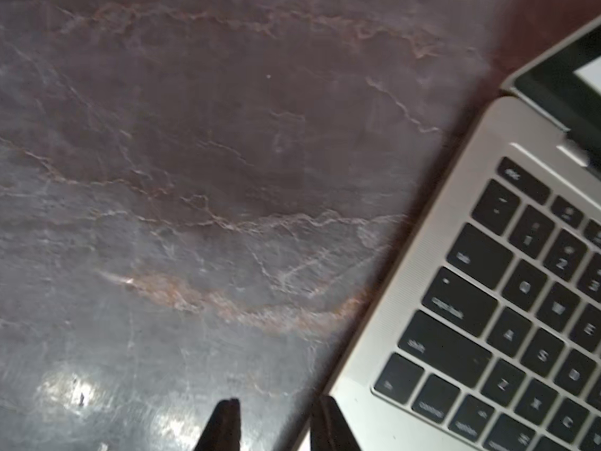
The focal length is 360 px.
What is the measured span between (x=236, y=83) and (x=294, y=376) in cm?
11.1

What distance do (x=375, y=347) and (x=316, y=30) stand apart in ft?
0.384

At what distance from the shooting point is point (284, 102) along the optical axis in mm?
133

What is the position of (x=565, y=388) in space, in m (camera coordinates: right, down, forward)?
(0.116, 0.067, 0.169)

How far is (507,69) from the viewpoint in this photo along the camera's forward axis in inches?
5.85

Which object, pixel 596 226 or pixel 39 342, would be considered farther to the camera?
pixel 596 226

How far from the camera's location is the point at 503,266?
0.504ft

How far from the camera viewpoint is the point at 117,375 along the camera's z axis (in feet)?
0.447

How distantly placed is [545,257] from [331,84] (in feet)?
0.368

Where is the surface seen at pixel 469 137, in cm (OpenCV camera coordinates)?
(6.5, -3.2, 14.4)

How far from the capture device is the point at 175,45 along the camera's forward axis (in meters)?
0.123

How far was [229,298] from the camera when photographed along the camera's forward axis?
0.459ft

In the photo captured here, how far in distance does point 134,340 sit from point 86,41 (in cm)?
10.4

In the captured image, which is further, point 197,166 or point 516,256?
point 516,256

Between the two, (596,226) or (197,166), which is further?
(596,226)

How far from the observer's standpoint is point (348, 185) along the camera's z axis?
14.2 centimetres

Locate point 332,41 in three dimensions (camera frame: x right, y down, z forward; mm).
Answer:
(12, -65, 133)

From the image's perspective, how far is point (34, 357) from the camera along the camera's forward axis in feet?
0.425

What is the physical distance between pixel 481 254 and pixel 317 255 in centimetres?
6.7

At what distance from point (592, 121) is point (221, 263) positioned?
148 millimetres

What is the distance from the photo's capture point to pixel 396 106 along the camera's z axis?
14.1 centimetres
